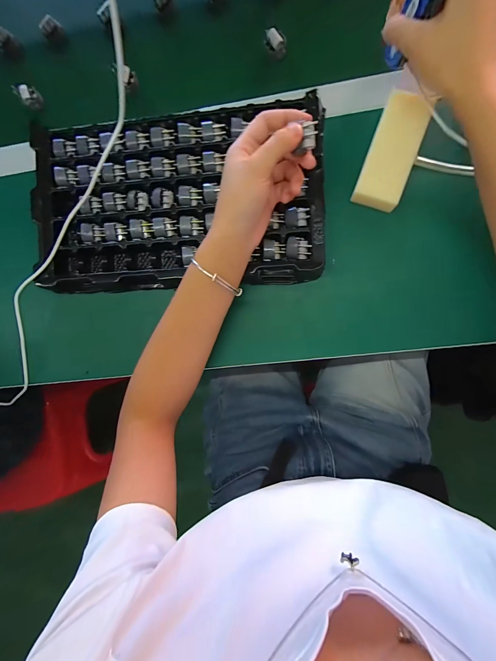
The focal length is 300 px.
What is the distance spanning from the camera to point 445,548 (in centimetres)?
21.9

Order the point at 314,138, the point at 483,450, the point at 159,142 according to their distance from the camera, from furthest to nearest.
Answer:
the point at 483,450
the point at 159,142
the point at 314,138

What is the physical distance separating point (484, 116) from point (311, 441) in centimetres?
42.5

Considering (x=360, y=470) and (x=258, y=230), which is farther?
(x=360, y=470)

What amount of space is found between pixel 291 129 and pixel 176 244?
0.569 feet

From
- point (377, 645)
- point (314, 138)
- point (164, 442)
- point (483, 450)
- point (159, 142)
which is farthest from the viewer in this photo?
point (483, 450)

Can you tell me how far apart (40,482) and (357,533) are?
70.7cm

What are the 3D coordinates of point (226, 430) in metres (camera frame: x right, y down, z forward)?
(-0.037, 0.173, 0.514)

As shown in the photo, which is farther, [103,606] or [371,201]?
[371,201]

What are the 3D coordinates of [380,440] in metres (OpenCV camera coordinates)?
(0.212, 0.176, 0.477)

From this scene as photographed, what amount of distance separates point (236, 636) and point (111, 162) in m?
0.478

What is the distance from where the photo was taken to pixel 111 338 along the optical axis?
43.8 cm

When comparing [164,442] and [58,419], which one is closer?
[164,442]

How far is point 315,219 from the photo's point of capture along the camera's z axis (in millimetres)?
339

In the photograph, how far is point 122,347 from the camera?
44.8 cm

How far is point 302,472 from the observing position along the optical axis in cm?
42.1

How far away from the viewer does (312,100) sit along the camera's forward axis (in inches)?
13.39

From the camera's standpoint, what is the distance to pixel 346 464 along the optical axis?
1.402 ft

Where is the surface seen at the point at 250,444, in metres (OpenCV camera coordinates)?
(0.005, 0.190, 0.494)

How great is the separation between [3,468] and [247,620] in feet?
2.067

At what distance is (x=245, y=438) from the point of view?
499mm

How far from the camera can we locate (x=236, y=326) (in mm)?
365

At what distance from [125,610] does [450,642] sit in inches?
7.59
